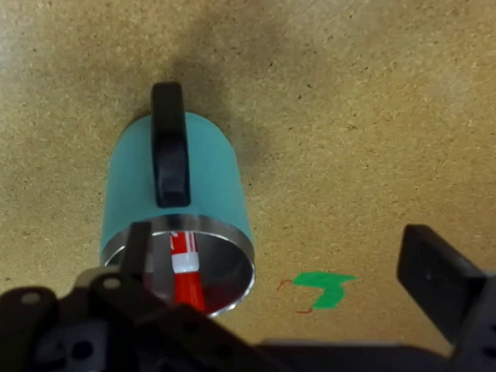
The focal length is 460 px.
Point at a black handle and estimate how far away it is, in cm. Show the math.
Pixel: (170, 139)
Endpoints: (151, 146), (186, 143)
Apparent size = sqrt((186 - 151)**2 + (146 - 143)**2) = 35 px
Physical size ~ 1.7 cm
Depth = focal length * physical size / apparent size = 460 * 1.7 / 35 = 22.3 cm
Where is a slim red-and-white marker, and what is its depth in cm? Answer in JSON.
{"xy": [184, 268], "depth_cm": 27.6}
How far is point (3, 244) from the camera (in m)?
0.394
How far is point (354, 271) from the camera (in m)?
0.445
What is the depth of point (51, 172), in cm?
34.2
